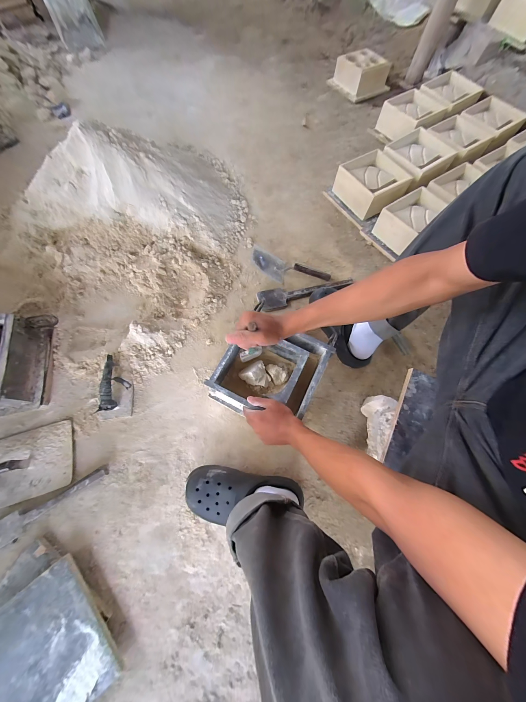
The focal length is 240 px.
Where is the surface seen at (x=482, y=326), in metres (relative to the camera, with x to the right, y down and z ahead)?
(0.355, -0.039, 0.381)

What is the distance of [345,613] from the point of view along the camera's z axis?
0.582 feet

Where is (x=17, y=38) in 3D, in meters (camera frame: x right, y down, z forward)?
(-1.333, -1.697, 1.279)

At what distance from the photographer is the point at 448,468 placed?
1.010 feet

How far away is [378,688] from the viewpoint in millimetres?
128

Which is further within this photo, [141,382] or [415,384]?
[141,382]

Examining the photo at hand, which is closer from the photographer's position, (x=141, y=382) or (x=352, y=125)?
(x=141, y=382)

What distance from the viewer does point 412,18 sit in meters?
1.487

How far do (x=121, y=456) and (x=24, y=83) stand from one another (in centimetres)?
181.0

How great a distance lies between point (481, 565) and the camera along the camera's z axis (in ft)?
0.536

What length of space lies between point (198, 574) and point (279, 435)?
389mm

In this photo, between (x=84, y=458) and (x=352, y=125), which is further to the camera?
(x=352, y=125)

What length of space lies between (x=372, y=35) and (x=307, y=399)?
2577mm

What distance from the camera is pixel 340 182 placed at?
951mm

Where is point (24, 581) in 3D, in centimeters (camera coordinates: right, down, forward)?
(-52.2, 50.4, 51.6)

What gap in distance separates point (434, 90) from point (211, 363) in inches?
69.56

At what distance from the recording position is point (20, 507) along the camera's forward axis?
1.863 ft

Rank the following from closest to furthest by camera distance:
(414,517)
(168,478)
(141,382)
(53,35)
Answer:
(414,517), (168,478), (141,382), (53,35)

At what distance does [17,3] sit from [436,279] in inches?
99.27

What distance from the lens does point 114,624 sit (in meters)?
0.509

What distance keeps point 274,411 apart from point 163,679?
598 millimetres

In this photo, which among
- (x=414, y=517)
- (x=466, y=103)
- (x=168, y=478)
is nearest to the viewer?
(x=414, y=517)

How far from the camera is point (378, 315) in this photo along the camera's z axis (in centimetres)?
38.9
